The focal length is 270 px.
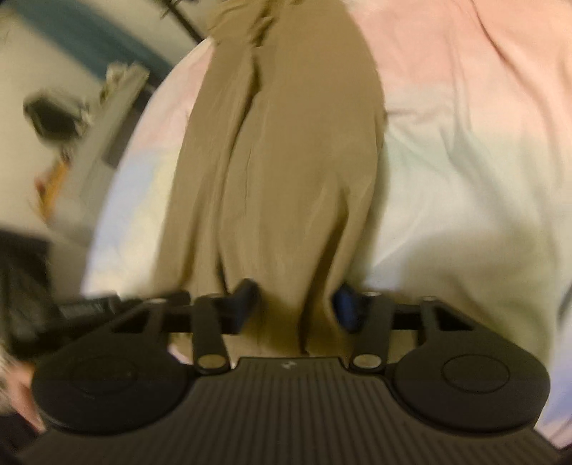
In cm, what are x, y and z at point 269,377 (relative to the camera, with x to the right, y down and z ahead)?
(-0.5, 3.6, 5.4)

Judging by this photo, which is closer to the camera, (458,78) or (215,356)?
(215,356)

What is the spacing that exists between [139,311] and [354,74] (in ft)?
0.755

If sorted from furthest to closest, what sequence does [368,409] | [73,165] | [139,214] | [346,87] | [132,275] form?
1. [73,165]
2. [139,214]
3. [132,275]
4. [346,87]
5. [368,409]

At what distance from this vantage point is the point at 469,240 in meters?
0.122

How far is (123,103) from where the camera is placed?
1271mm

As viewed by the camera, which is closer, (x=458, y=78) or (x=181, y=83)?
(x=458, y=78)

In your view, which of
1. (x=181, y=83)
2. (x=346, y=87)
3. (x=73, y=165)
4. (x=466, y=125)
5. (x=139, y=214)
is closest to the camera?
(x=466, y=125)

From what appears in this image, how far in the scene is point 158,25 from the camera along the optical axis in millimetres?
1277

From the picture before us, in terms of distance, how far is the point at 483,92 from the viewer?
5.50 inches

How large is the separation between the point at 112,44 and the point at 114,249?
181.5cm

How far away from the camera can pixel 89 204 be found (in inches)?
39.40

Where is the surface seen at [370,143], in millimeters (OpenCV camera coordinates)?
(52, -52, 161)

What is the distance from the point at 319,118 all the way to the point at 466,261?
14.4 cm

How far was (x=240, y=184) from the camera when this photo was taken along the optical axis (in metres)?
0.217

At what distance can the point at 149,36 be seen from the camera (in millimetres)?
1335

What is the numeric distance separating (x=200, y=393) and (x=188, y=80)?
0.629 meters

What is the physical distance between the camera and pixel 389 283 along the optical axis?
14.2cm

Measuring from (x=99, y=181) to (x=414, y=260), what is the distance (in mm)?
1410

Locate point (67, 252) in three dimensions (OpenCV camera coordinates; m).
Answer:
(-1.178, 0.154, 1.032)

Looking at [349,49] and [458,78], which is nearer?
[458,78]

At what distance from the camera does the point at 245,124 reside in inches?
10.03

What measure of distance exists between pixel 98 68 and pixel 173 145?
1869mm
